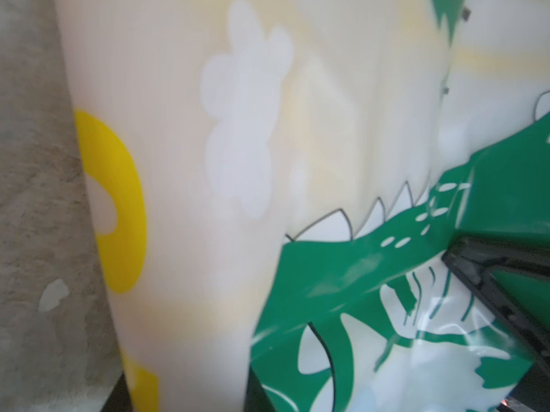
Operator: does pixel (59, 230) exceed 0.04 m in distance from the camera
Robot: Yes
Operator: Please compare pixel (76, 410) and pixel (351, 374) and say which is nearer to the camera.
Robot: pixel (76, 410)
Operator: Estimate depth: pixel (156, 407). Report lengths in m. Number only.
Robot: 0.067
Operator: Pixel (385, 373) is further than pixel (146, 410) by how much in m? Number only.
Robot: 0.092
Operator: For this image, determine the depth of pixel (539, 372). Report lengths in m. Number only.
Robot: 0.199
Operator: What's the spatial distance between pixel (385, 373) and pixel (76, 410) in m? Number only.
Robot: 0.127
Operator: How long would a straight line from pixel (156, 407) to pixel (146, 410) be in m? Number only.
Robot: 0.003
